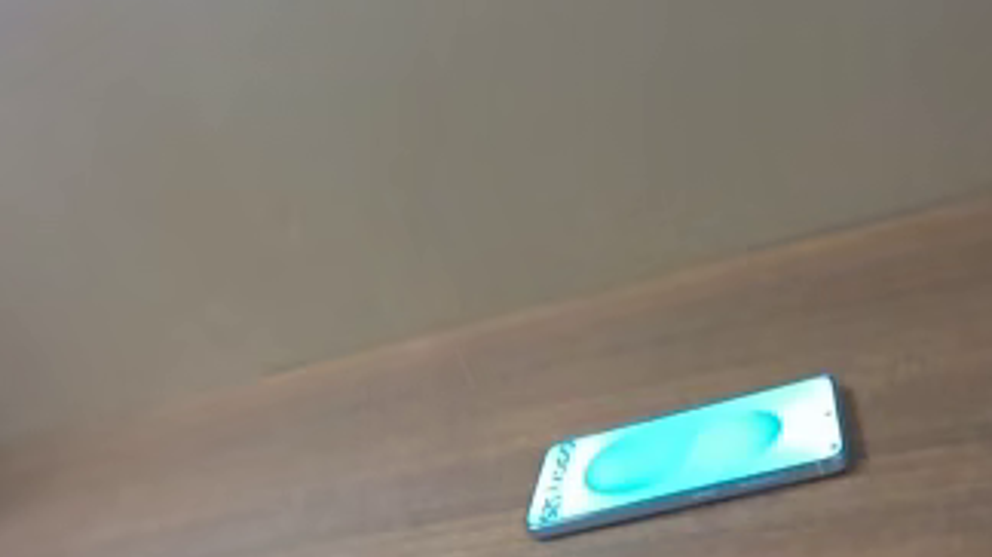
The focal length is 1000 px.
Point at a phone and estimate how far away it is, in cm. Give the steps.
Position in the image: (739, 445)
Opposite edges: (535, 497), (841, 421)
Apparent size = √((841 − 535)² + (497 − 421)²) = 315 px
Physical size ≈ 14.4 cm
Depth = focal length × physical size ÷ apparent size = 1000 × 14.4 ÷ 315 = 45.7 cm
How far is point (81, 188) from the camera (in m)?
0.742
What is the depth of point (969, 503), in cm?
36.1
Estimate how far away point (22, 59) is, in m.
0.696
